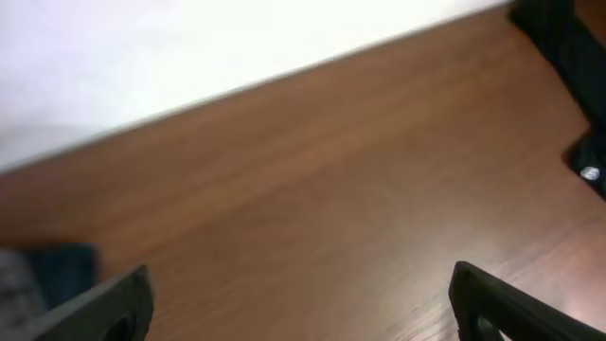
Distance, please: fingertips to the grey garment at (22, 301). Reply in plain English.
0.307 m.
